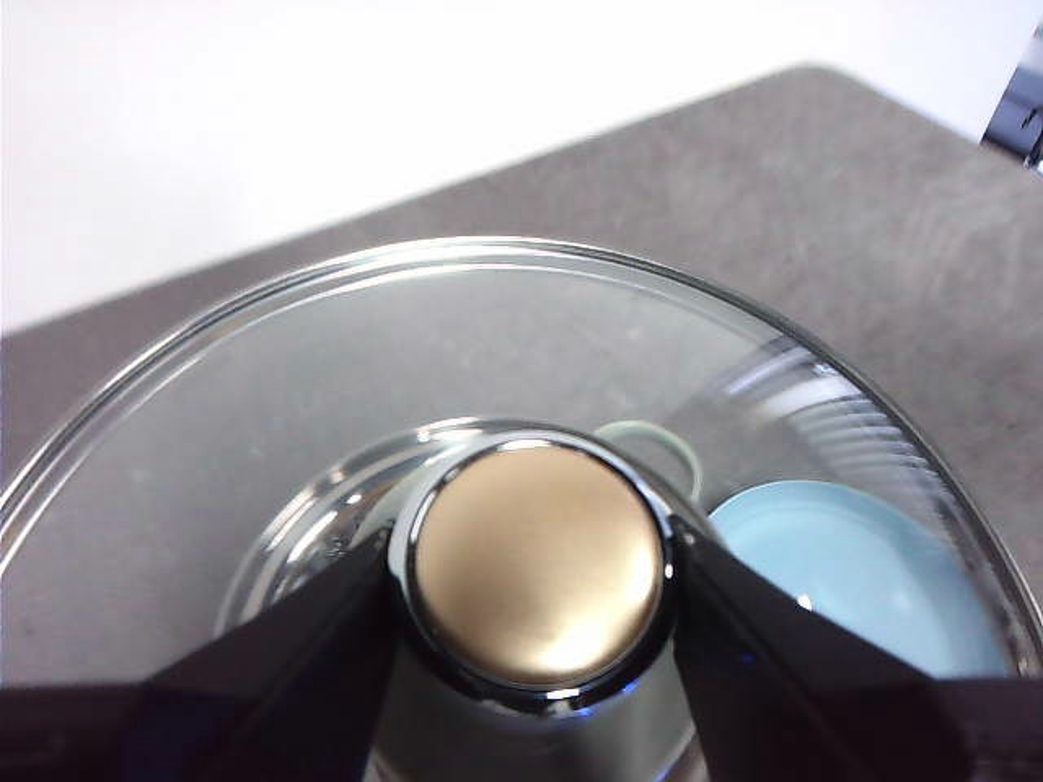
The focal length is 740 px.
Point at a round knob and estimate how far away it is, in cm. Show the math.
Position in the image: (538, 553)
Endpoints: (427, 510), (648, 620)
Size in pixels = sqrt((648 - 427)^2 + (620 - 510)^2) = 247 px
Actual size: about 3.5 cm
Distance = focal length * actual size / size in pixels = 740 * 3.5 / 247 = 10.5 cm
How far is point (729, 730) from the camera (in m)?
0.103
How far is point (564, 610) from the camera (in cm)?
10.1
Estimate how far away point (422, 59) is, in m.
0.688
